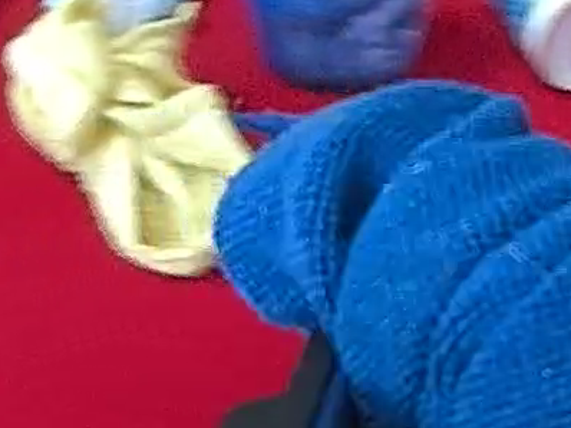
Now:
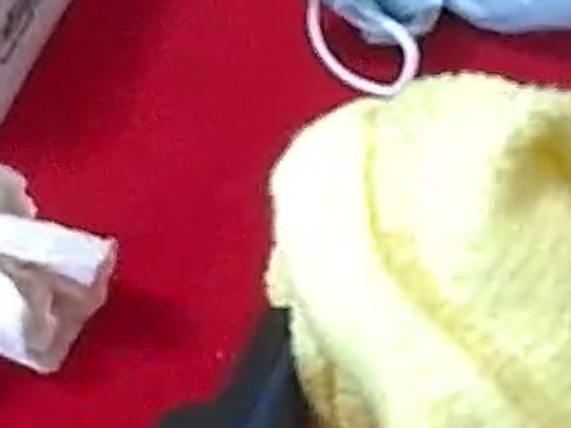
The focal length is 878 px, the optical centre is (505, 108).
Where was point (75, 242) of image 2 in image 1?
out of view
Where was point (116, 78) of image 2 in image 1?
out of view
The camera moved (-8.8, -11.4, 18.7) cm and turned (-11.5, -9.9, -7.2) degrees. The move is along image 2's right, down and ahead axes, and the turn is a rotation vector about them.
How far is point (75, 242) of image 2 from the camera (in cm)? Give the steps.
Same point in image 1: out of view, so can't triangulate
Depth ≈ 12.5 cm
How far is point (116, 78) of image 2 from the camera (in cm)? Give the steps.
Same point in image 1: out of view, so can't triangulate
Depth ≈ 18.1 cm
